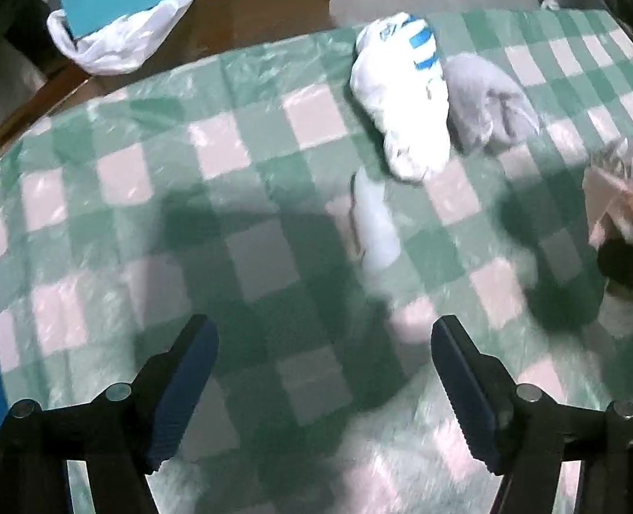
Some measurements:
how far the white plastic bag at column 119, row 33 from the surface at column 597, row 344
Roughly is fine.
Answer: 0.49 m
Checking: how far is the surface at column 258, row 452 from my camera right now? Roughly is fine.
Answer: 0.16 m
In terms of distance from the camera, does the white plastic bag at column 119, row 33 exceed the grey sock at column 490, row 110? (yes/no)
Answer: Yes
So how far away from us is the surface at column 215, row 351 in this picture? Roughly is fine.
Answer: 0.11 m
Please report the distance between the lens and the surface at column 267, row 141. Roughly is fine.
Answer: 0.19 m
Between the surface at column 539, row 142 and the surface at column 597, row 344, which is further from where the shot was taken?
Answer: The surface at column 539, row 142
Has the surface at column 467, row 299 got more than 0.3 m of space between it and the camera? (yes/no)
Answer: No
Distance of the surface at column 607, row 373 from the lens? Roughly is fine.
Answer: 0.17 m
